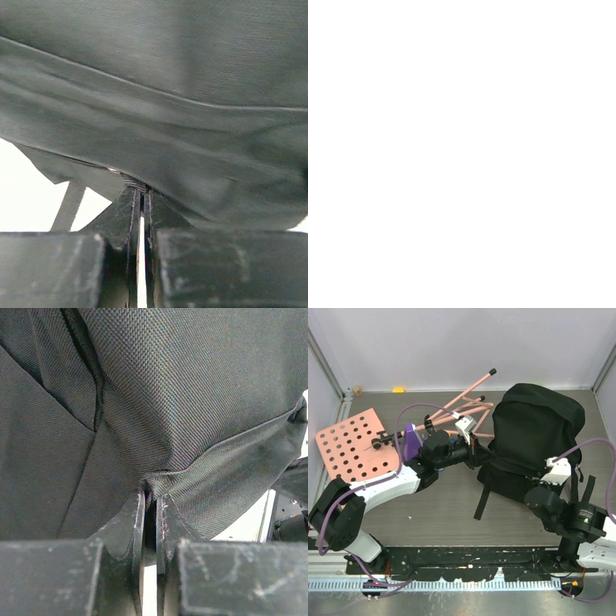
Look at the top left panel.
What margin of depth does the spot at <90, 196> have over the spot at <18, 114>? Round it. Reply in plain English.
The spot at <90, 196> is farther from the camera than the spot at <18, 114> by 18 centimetres.
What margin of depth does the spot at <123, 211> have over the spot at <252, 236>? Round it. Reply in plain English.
The spot at <123, 211> is farther from the camera than the spot at <252, 236> by 6 centimetres.
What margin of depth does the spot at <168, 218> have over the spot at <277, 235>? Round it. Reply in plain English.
The spot at <168, 218> is farther from the camera than the spot at <277, 235> by 6 centimetres.
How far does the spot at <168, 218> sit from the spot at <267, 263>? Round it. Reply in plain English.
The distance separating the spot at <267, 263> and the spot at <168, 218> is roughly 6 centimetres.
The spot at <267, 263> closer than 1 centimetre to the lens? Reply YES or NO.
NO.
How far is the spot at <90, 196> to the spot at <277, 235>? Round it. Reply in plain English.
Taking depth into account, the spot at <90, 196> and the spot at <277, 235> are 33 centimetres apart.
